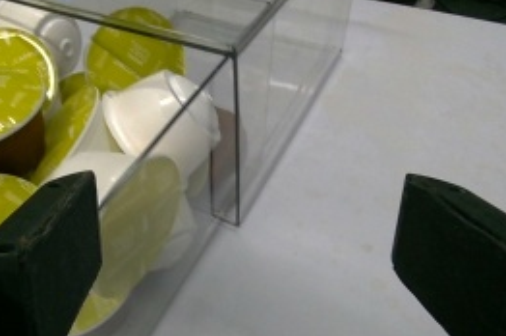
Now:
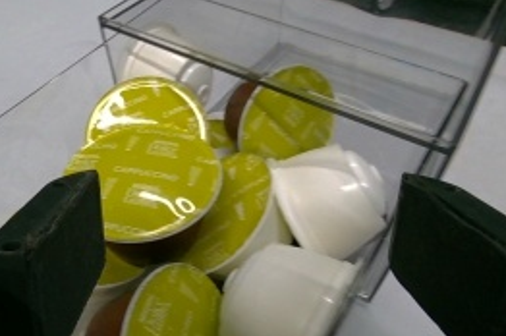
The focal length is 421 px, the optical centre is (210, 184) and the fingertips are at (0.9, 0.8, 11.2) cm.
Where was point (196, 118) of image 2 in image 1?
[45, 62]
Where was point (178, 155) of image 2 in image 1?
[7, 84]
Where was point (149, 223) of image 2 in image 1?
out of view
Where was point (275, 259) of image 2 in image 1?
[88, 162]
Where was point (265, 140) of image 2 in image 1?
[113, 77]
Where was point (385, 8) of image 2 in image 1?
out of view
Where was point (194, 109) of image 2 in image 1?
[43, 54]
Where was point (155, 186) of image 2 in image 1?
out of view
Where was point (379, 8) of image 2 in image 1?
out of view
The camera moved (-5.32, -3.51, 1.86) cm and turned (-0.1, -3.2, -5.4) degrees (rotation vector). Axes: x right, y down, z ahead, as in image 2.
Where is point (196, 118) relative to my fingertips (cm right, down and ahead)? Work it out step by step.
Same point in image 1: (45, 62)
Lens distortion: small
With the camera's turn undone = (45, 62) rotated by (0.1, 3.2, 5.4) degrees = (83, 50)
Disparity in x = 83 - 196 = -113 px
Pixels from centre = 83 - 210 = -127 px
Depth = (focal length * move right - pixels from centre * move ahead) / disparity = (421 * (-5.32) - (-127) * 1.86) / (-113) = (-2239.72 - (-236.22)) / (-113) = -2003.5 / (-113) = 17.7 cm
Right of the camera = (x - centre x) * depth / focal length = (196 - 210) * 17.7 / 421 = -0.6 cm
Down from the camera = (y - centre y) * depth / focal length = (118 - 184) * 17.7 / 421 = -2.8 cm
From the fingertips = (right, down, depth) - fingertips = (-0.6, -2.8, 17.7) - (0.9, 0.8, 11.2) = (-1.5, -3.6, 6.5) cm
Is that point where the fingertips would close? no
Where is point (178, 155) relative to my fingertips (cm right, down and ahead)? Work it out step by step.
Same point in image 1: (7, 84)
Lens distortion: small
With the camera's turn undone = (7, 84) rotated by (0.1, 3.2, 5.4) degrees = (45, 69)
Disparity in x = 45 - 178 = -133 px
Pixels from centre = 45 - 210 = -165 px
Depth = (focal length * move right - pixels from centre * move ahead) / disparity = (421 * (-5.32) - (-165) * 1.86) / (-133) = (-2239.72 - (-306.9)) / (-133) = -1932.82 / (-133) = 14.5 cm
Right of the camera = (x - centre x) * depth / focal length = (178 - 210) * 14.5 / 421 = -1.1 cm
Down from the camera = (y - centre y) * depth / focal length = (155 - 184) * 14.5 / 421 = -1.0 cm
From the fingertips = (right, down, depth) - fingertips = (-1.1, -1.0, 14.5) - (0.9, 0.8, 11.2) = (-2.0, -1.8, 3.3) cm
Is that point where the fingertips would close? no
